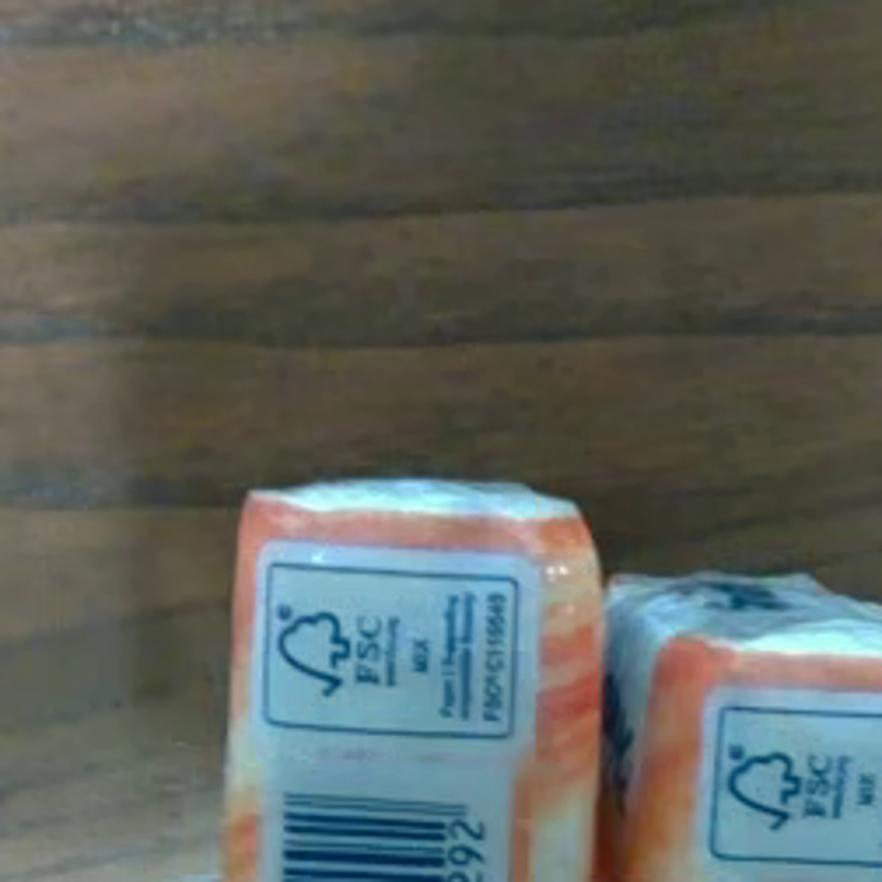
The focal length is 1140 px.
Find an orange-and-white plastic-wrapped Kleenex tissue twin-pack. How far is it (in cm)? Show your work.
Position in the image: (418, 586)
Edges: (225, 860), (589, 860)
Size in the image = 589 - 225 = 364 px
Physical size ≈ 2.3 cm
Depth = focal length × physical size / size in the image = 1140 × 2.3 / 364 = 7.2 cm
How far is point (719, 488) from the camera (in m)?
0.124
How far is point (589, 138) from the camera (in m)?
0.118
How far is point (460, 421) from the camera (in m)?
0.121
